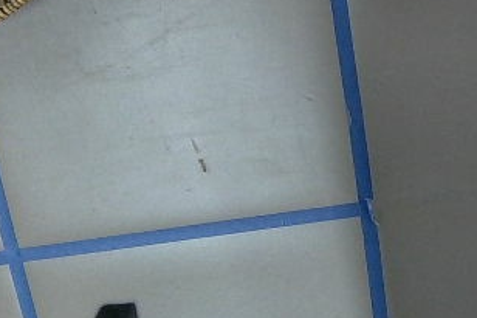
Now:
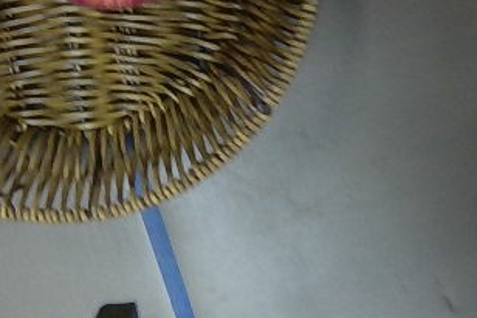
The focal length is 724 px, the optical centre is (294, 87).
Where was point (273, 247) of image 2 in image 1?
[63, 103]
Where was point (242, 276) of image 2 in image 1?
[37, 125]
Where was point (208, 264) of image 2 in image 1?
[9, 111]
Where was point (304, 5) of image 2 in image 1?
out of view
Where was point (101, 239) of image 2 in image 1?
out of view
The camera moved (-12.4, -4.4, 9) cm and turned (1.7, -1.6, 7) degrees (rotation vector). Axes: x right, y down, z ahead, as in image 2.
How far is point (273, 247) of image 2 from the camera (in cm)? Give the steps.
In image 1: (63, 103)
Lens distortion: small
Corrected for the turn = (63, 103) rotated by (-1.7, 1.6, -7) degrees = (90, 151)
Parallax in x = 90 - 273 = -183 px
Pixels from centre = 90 - 294 = -204 px
Depth = (focal length * move right - pixels from centre * move ahead) / parallax = (724 * (-12.4) - (-204) * 9) / (-183) = (-8977.6 - (-1836)) / (-183) = -7141.6 / (-183) = 39.0 cm
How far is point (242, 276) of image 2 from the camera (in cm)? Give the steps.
In image 1: (37, 125)
Lens distortion: small
Corrected for the turn = (37, 125) rotated by (-1.7, 1.6, -7) degrees = (67, 176)
Parallax in x = 67 - 242 = -175 px
Pixels from centre = 67 - 294 = -227 px
Depth = (focal length * move right - pixels from centre * move ahead) / parallax = (724 * (-12.4) - (-227) * 9) / (-175) = (-8977.6 - (-2043)) / (-175) = -6934.6 / (-175) = 39.6 cm
